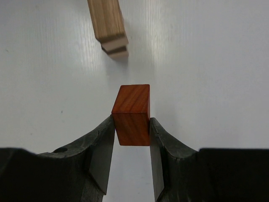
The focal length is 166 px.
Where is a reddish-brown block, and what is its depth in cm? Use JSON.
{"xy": [132, 114], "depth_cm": 13.6}
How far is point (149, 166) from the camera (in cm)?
27.7
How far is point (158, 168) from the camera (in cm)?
8.0
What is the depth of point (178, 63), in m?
0.261
